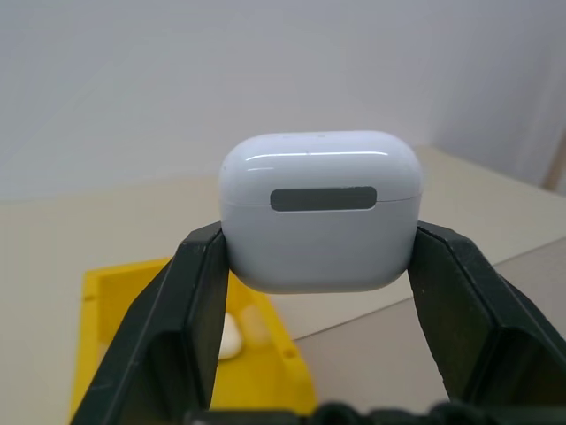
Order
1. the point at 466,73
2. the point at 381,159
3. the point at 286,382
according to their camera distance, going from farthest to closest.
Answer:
the point at 466,73
the point at 286,382
the point at 381,159

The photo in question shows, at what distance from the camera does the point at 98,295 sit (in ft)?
0.761

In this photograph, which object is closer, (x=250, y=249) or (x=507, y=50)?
(x=250, y=249)

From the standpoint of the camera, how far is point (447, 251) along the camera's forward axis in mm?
77

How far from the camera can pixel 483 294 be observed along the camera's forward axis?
0.063 metres

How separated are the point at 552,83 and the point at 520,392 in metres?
1.180

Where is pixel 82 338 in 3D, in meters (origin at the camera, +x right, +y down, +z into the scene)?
(-0.114, 0.070, 0.197)

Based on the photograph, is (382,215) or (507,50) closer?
(382,215)

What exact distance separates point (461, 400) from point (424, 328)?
1.9 cm

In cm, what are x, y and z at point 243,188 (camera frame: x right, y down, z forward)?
(-0.9, -0.6, 7.9)

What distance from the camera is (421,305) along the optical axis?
8.7 centimetres

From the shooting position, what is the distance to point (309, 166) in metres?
0.078

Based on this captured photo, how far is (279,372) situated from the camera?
20.1 cm

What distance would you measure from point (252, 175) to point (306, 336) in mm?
249

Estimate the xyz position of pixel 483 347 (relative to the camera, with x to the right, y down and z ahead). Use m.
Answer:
(0.036, 0.024, 0.062)

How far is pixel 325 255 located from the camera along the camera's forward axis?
86mm

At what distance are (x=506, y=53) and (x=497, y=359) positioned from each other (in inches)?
39.08

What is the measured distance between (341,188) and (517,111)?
1.076 meters

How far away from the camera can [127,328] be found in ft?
0.200

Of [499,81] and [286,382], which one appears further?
[499,81]

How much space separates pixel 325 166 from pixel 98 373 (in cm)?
5.8

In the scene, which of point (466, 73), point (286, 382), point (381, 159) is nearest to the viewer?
point (381, 159)

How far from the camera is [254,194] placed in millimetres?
79
